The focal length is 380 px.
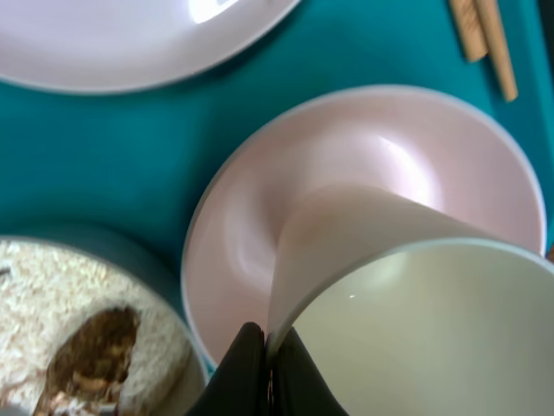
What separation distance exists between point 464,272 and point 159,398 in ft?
0.445

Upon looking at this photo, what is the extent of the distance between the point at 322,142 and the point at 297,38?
40 mm

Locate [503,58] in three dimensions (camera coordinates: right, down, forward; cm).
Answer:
(8.9, -5.8, 14.7)

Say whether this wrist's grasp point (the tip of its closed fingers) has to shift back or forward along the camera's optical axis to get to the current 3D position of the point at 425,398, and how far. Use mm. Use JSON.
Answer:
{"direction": "forward", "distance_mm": 29}

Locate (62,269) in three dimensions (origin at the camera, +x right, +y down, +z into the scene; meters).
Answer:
(-0.085, 0.024, 0.146)

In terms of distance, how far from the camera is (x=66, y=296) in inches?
5.89

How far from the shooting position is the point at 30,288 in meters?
0.148

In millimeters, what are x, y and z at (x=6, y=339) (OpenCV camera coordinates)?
(-114, 55, 154)

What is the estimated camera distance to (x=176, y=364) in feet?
0.524

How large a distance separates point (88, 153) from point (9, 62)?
3.9cm

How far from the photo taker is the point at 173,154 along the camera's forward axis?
0.150m

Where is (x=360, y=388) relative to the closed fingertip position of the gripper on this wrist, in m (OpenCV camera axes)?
(0.033, 0.030, 0.038)

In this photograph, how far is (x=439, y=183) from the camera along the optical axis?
0.151 m

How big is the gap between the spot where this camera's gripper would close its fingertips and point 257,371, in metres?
0.026

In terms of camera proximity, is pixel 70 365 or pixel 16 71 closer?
pixel 16 71

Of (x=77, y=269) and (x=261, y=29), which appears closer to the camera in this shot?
(x=261, y=29)

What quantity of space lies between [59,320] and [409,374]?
0.139 m

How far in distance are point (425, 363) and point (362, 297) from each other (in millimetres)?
33

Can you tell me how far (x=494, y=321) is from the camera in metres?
0.114

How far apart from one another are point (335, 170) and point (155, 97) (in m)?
0.076

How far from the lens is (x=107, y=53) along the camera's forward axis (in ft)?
0.424

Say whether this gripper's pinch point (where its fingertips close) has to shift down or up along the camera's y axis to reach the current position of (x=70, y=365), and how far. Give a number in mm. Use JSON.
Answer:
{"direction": "down", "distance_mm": 26}

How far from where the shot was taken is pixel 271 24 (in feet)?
0.407

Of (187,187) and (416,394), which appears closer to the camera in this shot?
(416,394)

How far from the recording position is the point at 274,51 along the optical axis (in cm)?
14.2
